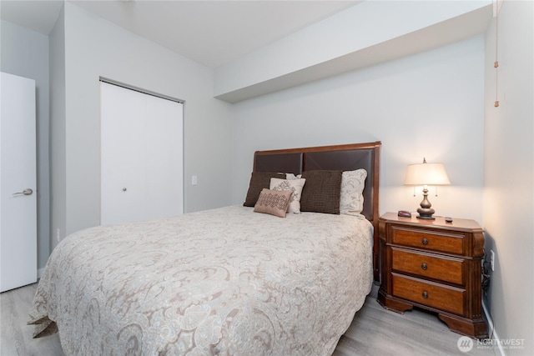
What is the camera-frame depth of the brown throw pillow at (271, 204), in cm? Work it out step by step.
Opposite edges: (258, 198), (289, 204)
True size parallel to the image plane ≈ 30.9 cm
Size in pixels = √((289 - 258)² + (204 - 198)²) = 32 px
Focal length ≈ 230 px
Depth = focal length · true size / size in pixels = 230 · 30.9 / 32 = 222.1 cm
